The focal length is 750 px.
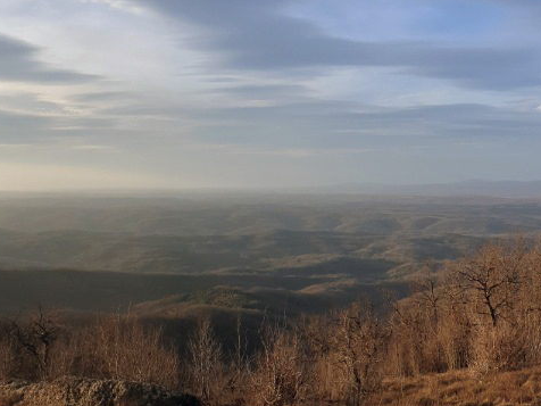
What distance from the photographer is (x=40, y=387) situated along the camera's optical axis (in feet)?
83.7

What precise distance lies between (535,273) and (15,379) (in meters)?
34.2

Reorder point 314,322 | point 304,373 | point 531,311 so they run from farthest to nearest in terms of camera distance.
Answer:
point 314,322 → point 531,311 → point 304,373

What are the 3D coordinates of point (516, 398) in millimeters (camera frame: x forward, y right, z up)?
(18462, 6302, -5138)

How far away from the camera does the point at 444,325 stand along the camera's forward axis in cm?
5059

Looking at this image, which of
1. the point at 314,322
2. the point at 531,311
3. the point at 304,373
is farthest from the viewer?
the point at 314,322

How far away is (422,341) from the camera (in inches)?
2030

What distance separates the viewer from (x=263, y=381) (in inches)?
1178

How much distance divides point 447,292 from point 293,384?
3032cm

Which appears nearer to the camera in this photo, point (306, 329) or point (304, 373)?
point (304, 373)

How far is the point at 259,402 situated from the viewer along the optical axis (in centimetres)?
2206

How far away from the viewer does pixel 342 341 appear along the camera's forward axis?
4728 centimetres

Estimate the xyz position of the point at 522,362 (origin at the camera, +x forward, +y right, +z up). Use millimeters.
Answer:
(33716, 11794, -7662)

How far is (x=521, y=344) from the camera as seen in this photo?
121ft

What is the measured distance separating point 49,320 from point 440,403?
3979cm

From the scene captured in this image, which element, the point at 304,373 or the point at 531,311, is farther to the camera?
the point at 531,311

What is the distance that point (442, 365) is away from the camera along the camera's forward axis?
48.0 metres

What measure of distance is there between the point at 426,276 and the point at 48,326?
2974 centimetres

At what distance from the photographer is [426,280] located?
63481mm

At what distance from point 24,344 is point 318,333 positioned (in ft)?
60.1

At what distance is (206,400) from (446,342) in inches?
1131

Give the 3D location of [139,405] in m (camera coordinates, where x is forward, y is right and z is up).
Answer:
(20.85, -2.84, -5.09)
